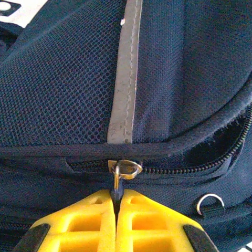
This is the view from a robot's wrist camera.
please estimate depth for the point at (222, 172)
[a] 11.0 centimeters [b] 22.0 centimeters
Answer:
[a] 11.0 centimeters
Distance to the point at (210, 228) exceeds distance to the point at (69, 78) by how much?
[a] 2.0 centimeters [b] 3.5 centimeters
Answer:
[b] 3.5 centimeters
Find the distance between the point at (91, 147) and the camera.
[a] 7.8 centimeters [b] 16.1 centimeters
Answer:
[a] 7.8 centimeters
Could you estimate how far the point at (12, 119) is from the camera?
[a] 16.8 centimeters [b] 9.0 centimeters
Answer:
[b] 9.0 centimeters
Tell me the distance from the viewpoint to the point at (98, 63).
[a] 9.5 centimeters [b] 16.7 centimeters
Answer:
[a] 9.5 centimeters
How far does the camera sit from the point at (46, 116)?
[a] 4.1 centimeters [b] 18.5 centimeters [c] 8.7 centimeters
Answer:
[c] 8.7 centimeters
